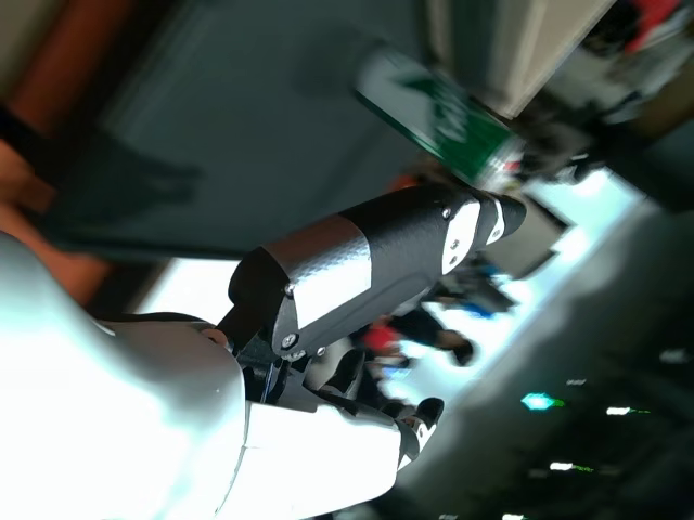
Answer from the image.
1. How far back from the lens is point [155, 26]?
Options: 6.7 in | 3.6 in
6.7 in
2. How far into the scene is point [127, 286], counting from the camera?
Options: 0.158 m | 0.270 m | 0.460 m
0.270 m
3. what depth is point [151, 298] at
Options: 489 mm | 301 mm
301 mm
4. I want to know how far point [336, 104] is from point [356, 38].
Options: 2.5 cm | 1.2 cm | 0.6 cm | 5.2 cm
5.2 cm
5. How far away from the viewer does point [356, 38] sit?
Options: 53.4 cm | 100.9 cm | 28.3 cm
28.3 cm
